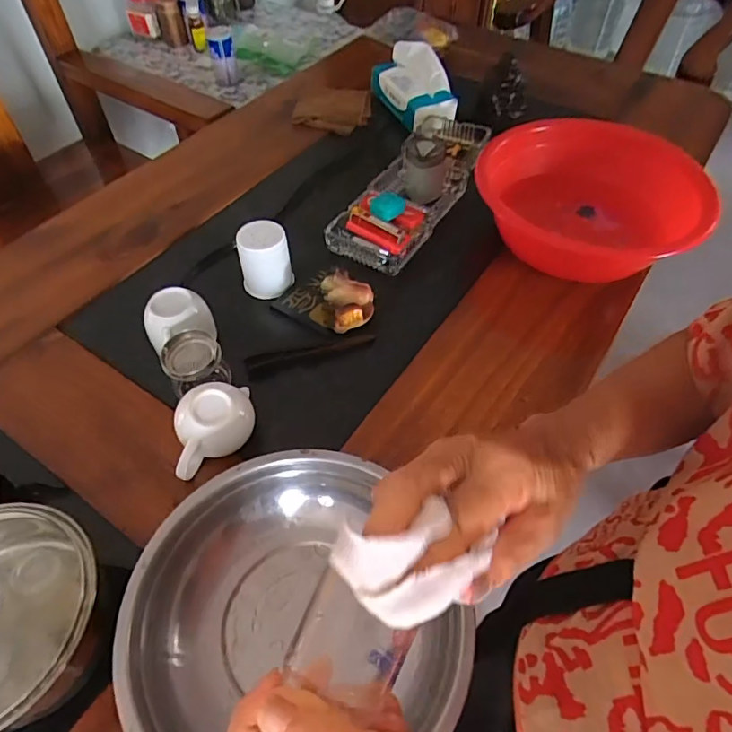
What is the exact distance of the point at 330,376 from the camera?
63.7 centimetres

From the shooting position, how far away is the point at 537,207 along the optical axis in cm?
75.3

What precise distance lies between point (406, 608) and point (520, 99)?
965mm

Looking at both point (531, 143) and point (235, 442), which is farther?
point (531, 143)

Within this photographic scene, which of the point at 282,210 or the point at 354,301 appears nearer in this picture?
the point at 354,301

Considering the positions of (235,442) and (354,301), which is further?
(354,301)

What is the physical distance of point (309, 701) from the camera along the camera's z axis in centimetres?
21.9

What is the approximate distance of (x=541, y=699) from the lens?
0.343 metres

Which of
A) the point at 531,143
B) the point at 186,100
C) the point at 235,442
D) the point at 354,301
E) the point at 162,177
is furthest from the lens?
the point at 186,100

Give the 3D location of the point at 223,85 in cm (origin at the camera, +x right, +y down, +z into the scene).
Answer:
(-36.3, -71.5, 132.5)

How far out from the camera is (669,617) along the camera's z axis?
0.271 meters

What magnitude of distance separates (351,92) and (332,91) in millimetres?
36

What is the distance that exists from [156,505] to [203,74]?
1.252 m

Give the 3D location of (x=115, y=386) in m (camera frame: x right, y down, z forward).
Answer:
(-0.288, 0.023, 0.597)

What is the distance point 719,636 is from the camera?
243 mm

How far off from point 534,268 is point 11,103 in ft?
5.378

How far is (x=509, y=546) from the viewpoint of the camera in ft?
0.763

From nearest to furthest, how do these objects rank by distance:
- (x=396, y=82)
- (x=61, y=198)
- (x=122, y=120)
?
(x=396, y=82) → (x=122, y=120) → (x=61, y=198)

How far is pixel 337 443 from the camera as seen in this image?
1.962 feet

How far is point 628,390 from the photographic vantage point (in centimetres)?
34.0

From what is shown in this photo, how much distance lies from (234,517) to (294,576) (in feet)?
0.260

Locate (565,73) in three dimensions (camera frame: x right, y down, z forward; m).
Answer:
(0.396, -0.580, 1.029)

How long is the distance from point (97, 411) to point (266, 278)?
257mm
